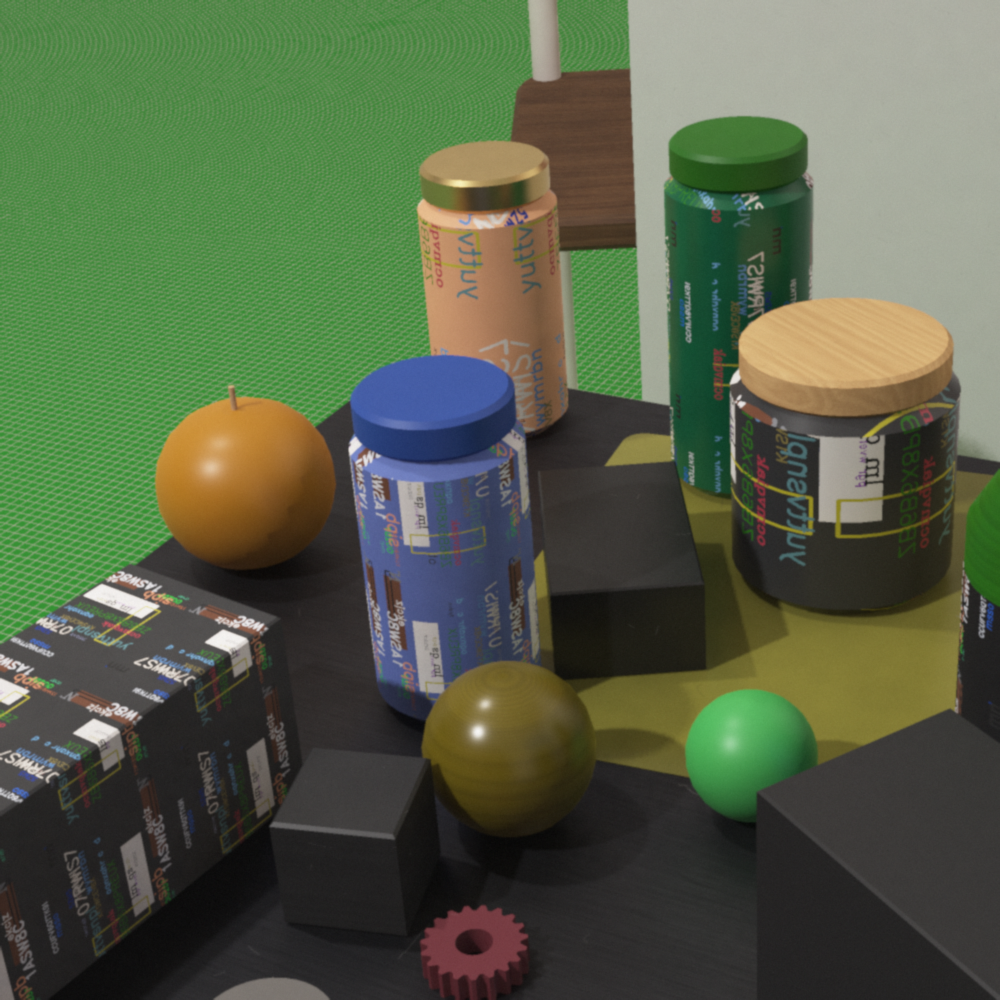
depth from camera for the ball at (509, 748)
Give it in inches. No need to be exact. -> 23in
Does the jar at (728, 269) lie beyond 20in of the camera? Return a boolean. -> true
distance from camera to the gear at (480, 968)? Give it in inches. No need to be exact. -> 22in
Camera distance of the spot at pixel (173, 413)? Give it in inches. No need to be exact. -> 91in
